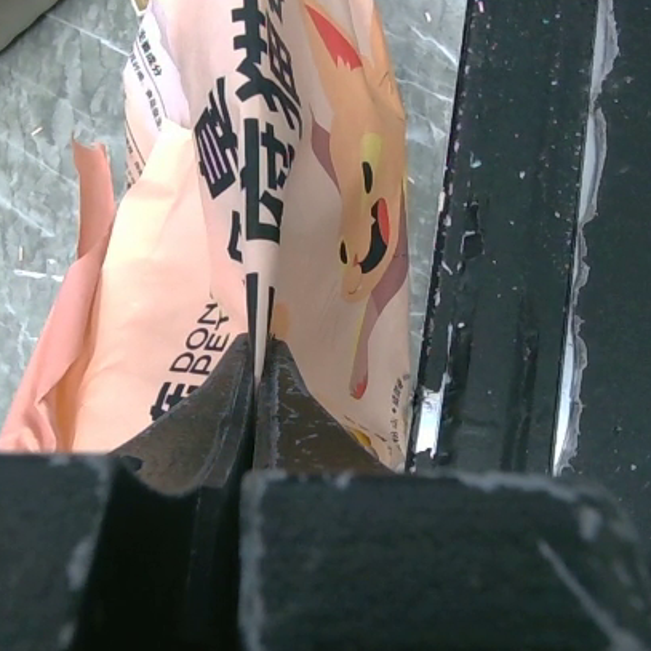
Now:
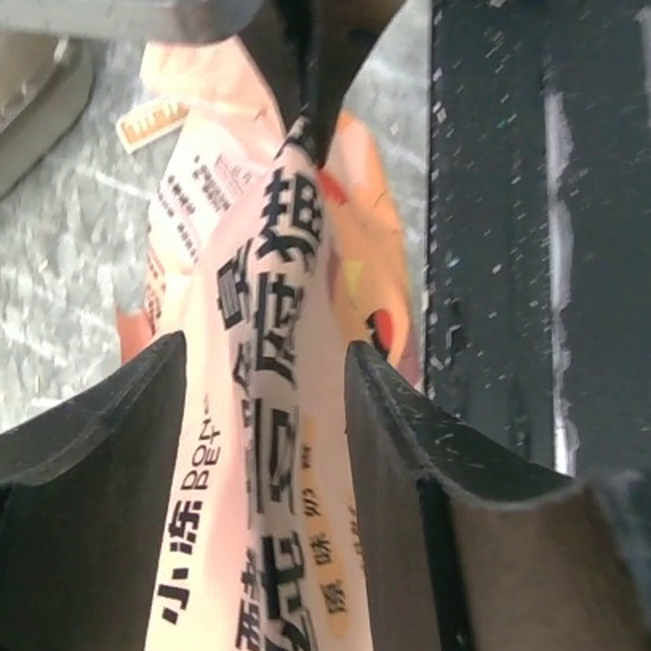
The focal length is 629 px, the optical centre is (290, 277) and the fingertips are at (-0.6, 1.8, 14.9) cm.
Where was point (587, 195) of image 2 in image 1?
[629, 105]
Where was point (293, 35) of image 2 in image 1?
out of view
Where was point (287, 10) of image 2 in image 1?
out of view
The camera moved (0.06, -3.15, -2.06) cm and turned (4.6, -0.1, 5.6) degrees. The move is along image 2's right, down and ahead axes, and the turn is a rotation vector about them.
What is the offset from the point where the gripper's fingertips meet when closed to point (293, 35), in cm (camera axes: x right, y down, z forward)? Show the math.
In image 1: out of view, so can't triangulate
Estimated depth ~ 15.1 cm
Right of the camera = (x - centre x) * depth / focal length = (293 - 290) * 15.1 / 629 = 0.1 cm
Down from the camera = (y - centre y) * depth / focal length = (35 - 277) * 15.1 / 629 = -5.8 cm
From the fingertips = (right, down, depth) - fingertips = (0.1, -5.8, 15.1) - (-0.6, 1.8, 14.9) = (0.7, -7.6, 0.2) cm
Would closing now pinch that exact spot? no
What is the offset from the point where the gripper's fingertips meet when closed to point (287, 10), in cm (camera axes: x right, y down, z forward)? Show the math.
In image 1: out of view, so can't triangulate
Estimated depth ~ 14.2 cm
Right of the camera = (x - centre x) * depth / focal length = (287 - 290) * 14.2 / 629 = -0.1 cm
Down from the camera = (y - centre y) * depth / focal length = (10 - 277) * 14.2 / 629 = -6.0 cm
From the fingertips = (right, down, depth) - fingertips = (-0.1, -6.0, 14.2) - (-0.6, 1.8, 14.9) = (0.5, -7.8, -0.7) cm
Would closing now pinch that exact spot? no
